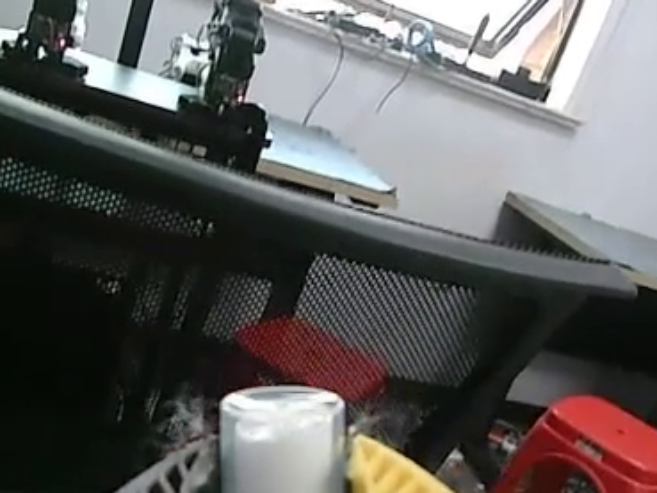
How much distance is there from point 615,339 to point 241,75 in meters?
1.753

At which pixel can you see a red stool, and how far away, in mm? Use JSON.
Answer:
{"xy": [592, 474], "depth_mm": 1612}

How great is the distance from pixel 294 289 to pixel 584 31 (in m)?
2.158

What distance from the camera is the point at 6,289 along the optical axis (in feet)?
1.550

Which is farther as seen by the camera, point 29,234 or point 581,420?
point 581,420

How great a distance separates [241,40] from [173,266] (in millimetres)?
663

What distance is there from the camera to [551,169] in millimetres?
2380

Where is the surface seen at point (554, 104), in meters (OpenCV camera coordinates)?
(0.662, -0.416, 2.408)

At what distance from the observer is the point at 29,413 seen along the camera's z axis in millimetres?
537

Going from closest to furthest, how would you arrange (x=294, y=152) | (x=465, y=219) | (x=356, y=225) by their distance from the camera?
(x=356, y=225)
(x=294, y=152)
(x=465, y=219)

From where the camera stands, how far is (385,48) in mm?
2115

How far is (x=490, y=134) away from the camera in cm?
228.0

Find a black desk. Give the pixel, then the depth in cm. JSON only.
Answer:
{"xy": [595, 237], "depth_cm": 217.4}

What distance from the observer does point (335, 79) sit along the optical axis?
83.08 inches

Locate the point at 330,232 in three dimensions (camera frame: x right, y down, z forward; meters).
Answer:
(0.001, -0.007, 0.401)

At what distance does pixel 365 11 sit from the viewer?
2.305 meters

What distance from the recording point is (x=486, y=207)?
235.1cm

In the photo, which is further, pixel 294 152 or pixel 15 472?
pixel 294 152

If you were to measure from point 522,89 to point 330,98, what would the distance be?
0.570m
